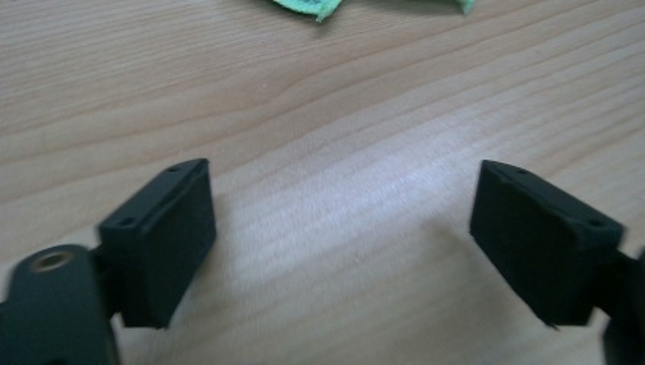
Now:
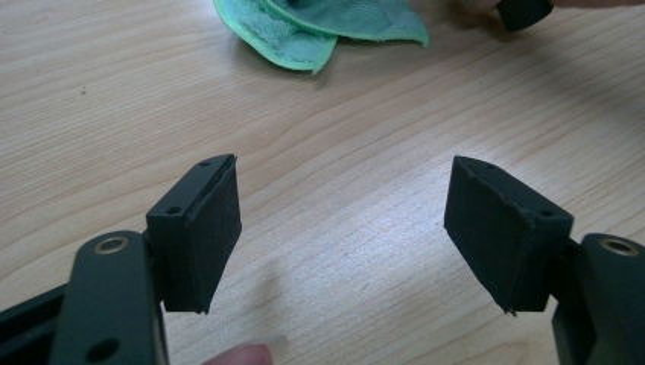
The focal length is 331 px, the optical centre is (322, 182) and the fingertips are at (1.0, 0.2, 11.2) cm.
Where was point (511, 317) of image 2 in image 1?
[552, 329]
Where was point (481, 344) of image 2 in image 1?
out of view
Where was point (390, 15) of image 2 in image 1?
out of view
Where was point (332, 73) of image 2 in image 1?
[354, 17]
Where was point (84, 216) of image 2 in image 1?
[2, 174]
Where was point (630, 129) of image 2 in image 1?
out of view
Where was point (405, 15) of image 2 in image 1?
out of view
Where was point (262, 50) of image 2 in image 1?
out of view
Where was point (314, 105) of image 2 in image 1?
[329, 55]
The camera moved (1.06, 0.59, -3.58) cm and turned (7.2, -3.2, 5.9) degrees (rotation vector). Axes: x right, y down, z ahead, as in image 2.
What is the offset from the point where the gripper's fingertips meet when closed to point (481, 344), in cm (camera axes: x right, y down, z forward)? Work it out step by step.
In image 1: out of view, so can't triangulate
Estimated depth ≈ 11.5 cm
Right of the camera = (x − centre x) × depth / focal length = (481 − 322) × 11.5 / 331 = 5.5 cm
Down from the camera = (y − centre y) × depth / focal length = (344 − 182) × 11.5 / 331 = 5.6 cm
Offset = (right, down, depth) − fingertips = (5.5, 5.6, 11.5) − (1.0, 0.2, 11.2) = (4.5, 5.4, 0.3) cm
Would closing now pinch that exact spot? no
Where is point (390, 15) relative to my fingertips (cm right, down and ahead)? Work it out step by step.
In image 1: out of view, so can't triangulate
Estimated depth ≈ 20.3 cm
Right of the camera = (x − centre x) × depth / focal length = (390 − 322) × 20.3 / 331 = 4.2 cm
Down from the camera = (y − centre y) × depth / focal length = (15 − 182) × 20.3 / 331 = -10.2 cm
Offset = (right, down, depth) − fingertips = (4.2, -10.2, 20.3) − (1.0, 0.2, 11.2) = (3.2, -10.4, 9.1) cm
Would closing now pinch that exact spot? no
